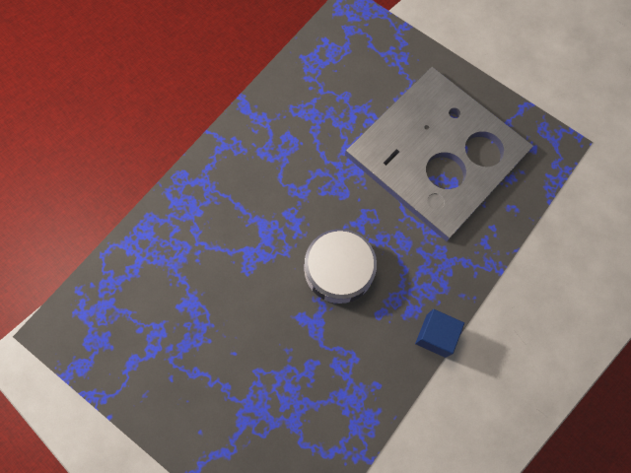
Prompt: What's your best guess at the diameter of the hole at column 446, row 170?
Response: 5.2 cm

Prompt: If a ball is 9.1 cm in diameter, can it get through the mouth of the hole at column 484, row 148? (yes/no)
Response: No

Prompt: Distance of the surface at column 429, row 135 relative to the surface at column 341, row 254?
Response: 20.7 cm

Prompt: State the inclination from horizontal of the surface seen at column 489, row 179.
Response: 0 deg

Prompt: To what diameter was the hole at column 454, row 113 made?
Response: 1.6 cm

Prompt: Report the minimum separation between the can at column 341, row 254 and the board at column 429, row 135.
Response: 7.7 cm

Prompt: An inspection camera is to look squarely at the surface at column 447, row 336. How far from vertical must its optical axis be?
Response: 0 deg

